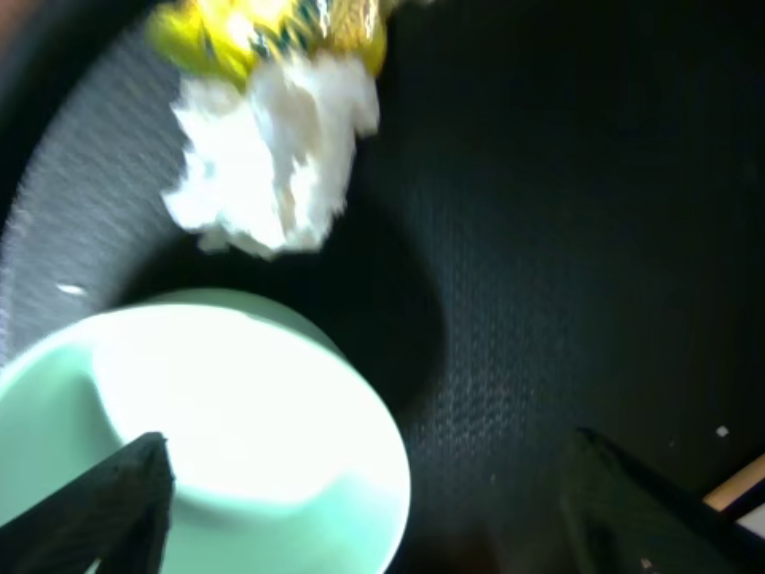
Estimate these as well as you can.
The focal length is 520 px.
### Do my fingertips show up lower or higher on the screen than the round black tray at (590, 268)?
lower

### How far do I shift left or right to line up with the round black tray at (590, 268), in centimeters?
7.9 cm right

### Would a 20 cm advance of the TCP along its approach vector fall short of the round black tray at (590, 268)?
no

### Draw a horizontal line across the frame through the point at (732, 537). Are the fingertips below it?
no

